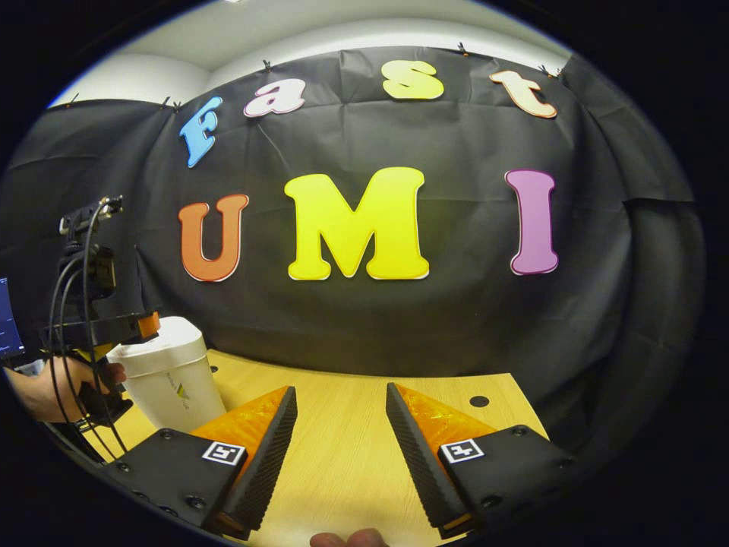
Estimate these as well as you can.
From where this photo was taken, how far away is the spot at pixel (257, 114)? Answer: 58.1 centimeters
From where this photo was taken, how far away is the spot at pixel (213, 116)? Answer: 59.3 centimeters
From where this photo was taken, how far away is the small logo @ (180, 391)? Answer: 29.2 centimeters
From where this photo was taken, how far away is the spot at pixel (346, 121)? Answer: 56.1 centimeters
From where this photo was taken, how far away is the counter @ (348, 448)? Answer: 37.8 centimeters
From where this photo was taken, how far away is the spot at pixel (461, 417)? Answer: 9.4 centimeters
